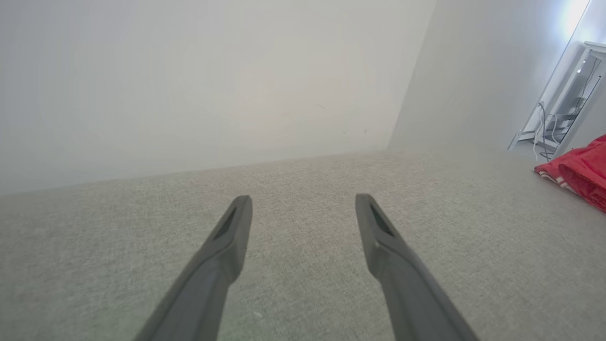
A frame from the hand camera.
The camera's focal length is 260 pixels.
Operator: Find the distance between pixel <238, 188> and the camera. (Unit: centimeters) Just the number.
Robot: 22.9
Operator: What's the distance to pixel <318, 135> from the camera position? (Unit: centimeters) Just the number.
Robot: 56.1
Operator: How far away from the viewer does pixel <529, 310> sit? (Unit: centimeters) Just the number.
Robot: 15.1
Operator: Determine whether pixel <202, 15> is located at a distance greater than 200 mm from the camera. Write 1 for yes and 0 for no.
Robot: 1
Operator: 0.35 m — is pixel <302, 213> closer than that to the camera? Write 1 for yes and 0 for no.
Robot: 1
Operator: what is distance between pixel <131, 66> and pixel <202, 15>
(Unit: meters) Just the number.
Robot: 0.116
